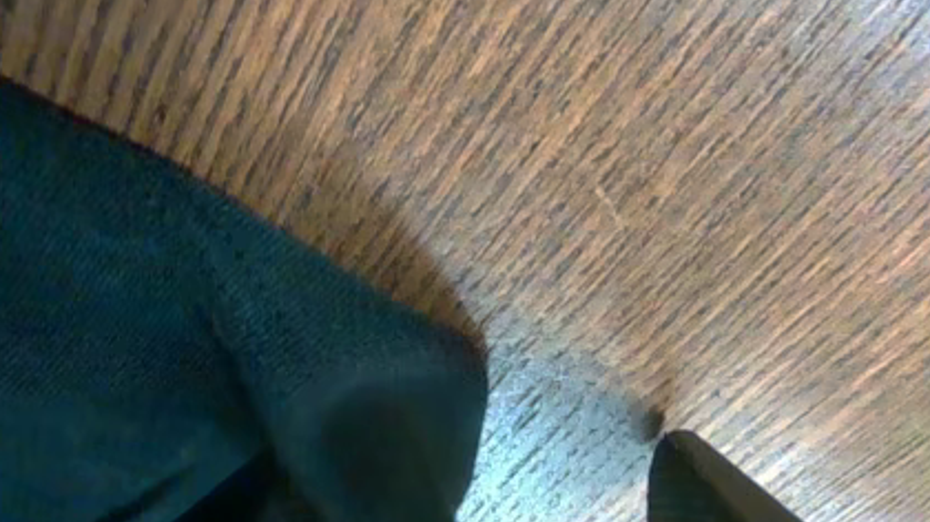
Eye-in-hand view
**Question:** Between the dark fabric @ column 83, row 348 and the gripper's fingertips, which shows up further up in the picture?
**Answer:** In the picture, the dark fabric @ column 83, row 348 appears further up.

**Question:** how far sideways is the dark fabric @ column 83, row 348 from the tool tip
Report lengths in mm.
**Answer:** Just about 47 millimeters left.

